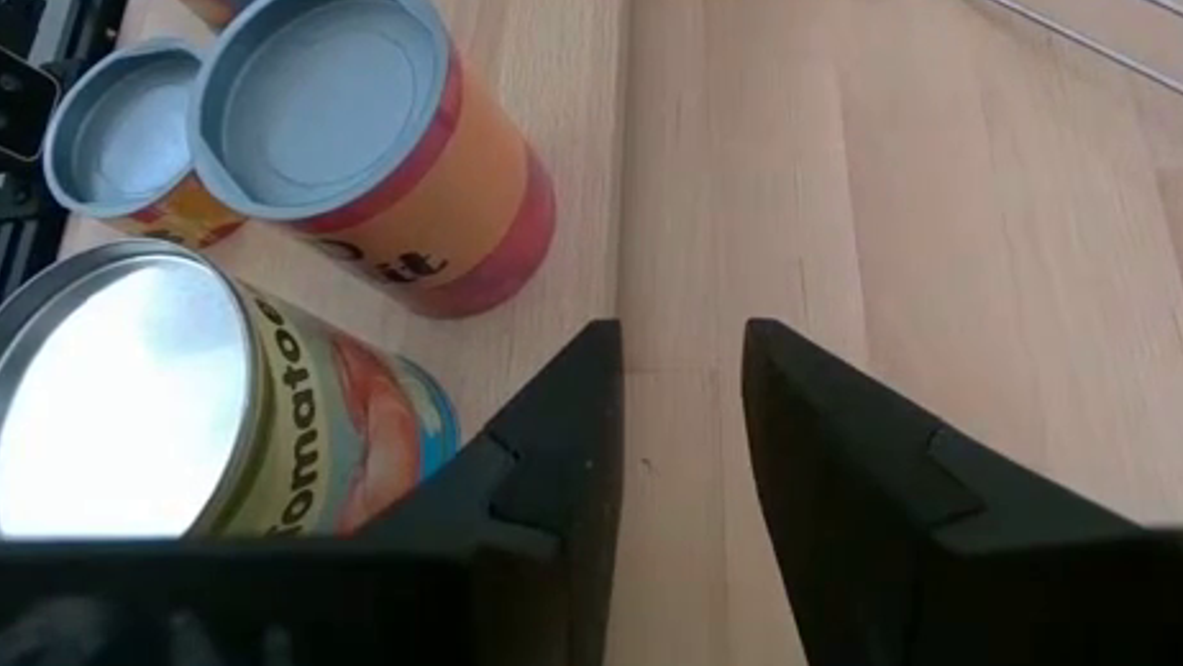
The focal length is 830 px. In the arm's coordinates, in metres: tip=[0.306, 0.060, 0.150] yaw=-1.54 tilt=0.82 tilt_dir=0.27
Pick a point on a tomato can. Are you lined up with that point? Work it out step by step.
Tomato can: pixel (167, 411)
Going straight down, the gripper lands at: (786, 499)
Gap right in the image: about -0.099 m
Gap up in the image: about 0.002 m
Image right, in the arm's axes = (cos(yaw), sin(yaw)) = (cos(-1.54), sin(-1.54)) = (0.031, -1.000)
Image up, in the arm's axes = (-sin(yaw), cos(yaw)) = (1.000, 0.031)
Move = gap right * image right + gap up * image up = -0.099 * (0.031, -1.000) + 0.002 * (1.000, 0.031) = (-0.001, 0.099) m
New position = tip + move = (0.306, 0.060) + (-0.001, 0.099) = (0.305, 0.159) m
Length of the move = sqrt((-0.001)^2 + 0.099^2) = 0.099 m
Lined up (within 0.02 m)? 0.099 >= 0.02, so no
